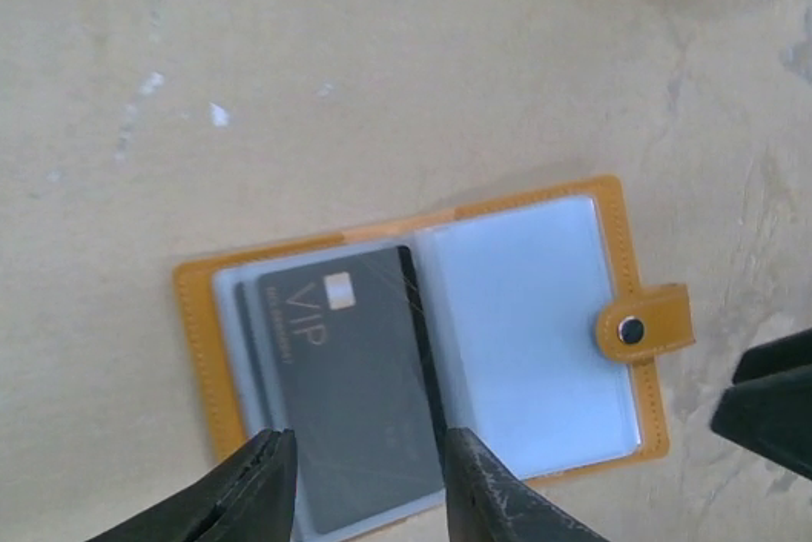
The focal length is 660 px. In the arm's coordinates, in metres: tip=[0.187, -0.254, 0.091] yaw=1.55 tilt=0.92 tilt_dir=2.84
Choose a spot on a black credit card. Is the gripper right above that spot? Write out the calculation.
Black credit card: pixel (346, 312)
Going straight down, the gripper lands at: (296, 416)
Gap right in the image ≈ 0.012 m
Gap up in the image ≈ 0.034 m
Image right, in the arm's axes = (cos(yaw), sin(yaw)) = (cos(1.55), sin(1.55)) = (0.021, 1.000)
Image up, in the arm's axes = (-sin(yaw), cos(yaw)) = (-1.000, 0.021)
Move = gap right × image right + gap up × image up = 0.012 × (0.021, 1.000) + 0.034 × (-1.000, 0.021) = (-0.034, 0.013) m
New position = tip + move = (0.187, -0.254) + (-0.034, 0.013) = (0.153, -0.241) m
Distance to move = √((-0.034)² + 0.013²) = 0.036 m
Lined up (within 0.02 m)? 0.036 ≥ 0.02, so no
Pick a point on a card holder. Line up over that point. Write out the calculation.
Card holder: pixel (472, 318)
Going straight down, the gripper lands at: (296, 416)
Gap right in the image ≈ 0.057 m
Gap up in the image ≈ 0.033 m
Image right, in the arm's axes = (cos(yaw), sin(yaw)) = (cos(1.55), sin(1.55)) = (0.021, 1.000)
Image up, in the arm's axes = (-sin(yaw), cos(yaw)) = (-1.000, 0.021)
Move = gap right × image right + gap up × image up = 0.057 × (0.021, 1.000) + 0.033 × (-1.000, 0.021) = (-0.032, 0.058) m
New position = tip + move = (0.187, -0.254) + (-0.032, 0.058) = (0.155, -0.196) m
Distance to move = √((-0.032)² + 0.058²) = 0.066 m
Lined up to begin with (within 0.02 m)? 0.066 ≥ 0.02, so no
